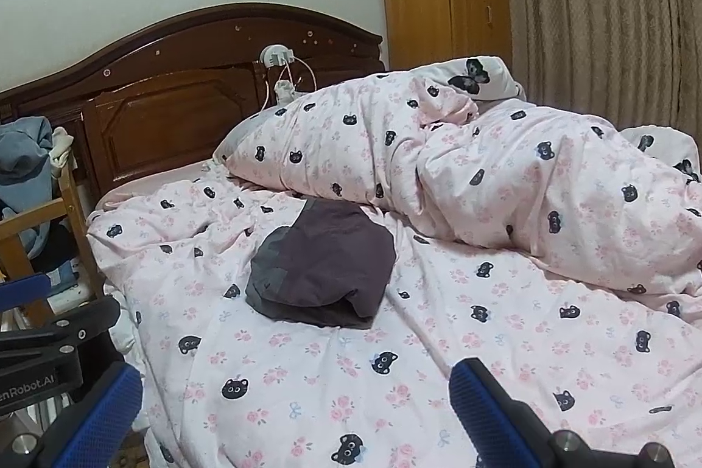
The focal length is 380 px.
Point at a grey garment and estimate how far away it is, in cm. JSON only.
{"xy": [324, 269], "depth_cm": 48.9}
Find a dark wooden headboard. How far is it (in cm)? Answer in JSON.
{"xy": [148, 104], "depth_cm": 119.1}
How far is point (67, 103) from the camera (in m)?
1.079
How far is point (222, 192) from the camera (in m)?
0.901
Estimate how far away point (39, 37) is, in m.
0.930
